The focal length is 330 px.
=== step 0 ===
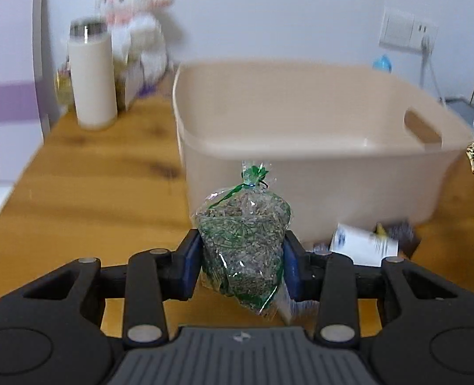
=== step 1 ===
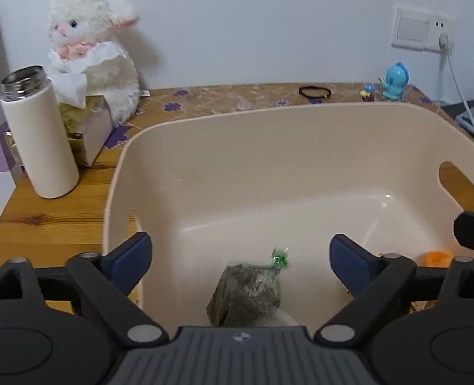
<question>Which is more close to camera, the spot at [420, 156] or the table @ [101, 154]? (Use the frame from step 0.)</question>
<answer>The spot at [420, 156].</answer>
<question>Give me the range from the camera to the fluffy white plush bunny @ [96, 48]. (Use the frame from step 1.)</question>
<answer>About 16.4 in.</answer>
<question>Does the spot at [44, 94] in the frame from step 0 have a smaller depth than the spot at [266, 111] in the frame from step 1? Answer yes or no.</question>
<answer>No.</answer>
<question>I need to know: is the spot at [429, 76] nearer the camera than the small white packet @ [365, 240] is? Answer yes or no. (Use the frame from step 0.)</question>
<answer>No.</answer>
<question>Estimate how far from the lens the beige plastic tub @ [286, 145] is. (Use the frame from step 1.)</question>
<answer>About 11.8 in.</answer>
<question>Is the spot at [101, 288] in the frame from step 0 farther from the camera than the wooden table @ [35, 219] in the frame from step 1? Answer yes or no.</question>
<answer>No.</answer>
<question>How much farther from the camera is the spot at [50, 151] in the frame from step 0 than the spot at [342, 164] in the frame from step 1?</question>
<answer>2.8 in.</answer>
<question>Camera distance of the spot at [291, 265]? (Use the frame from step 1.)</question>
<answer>About 11.6 in.</answer>
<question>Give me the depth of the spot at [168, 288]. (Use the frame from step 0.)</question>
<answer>About 4.1 in.</answer>
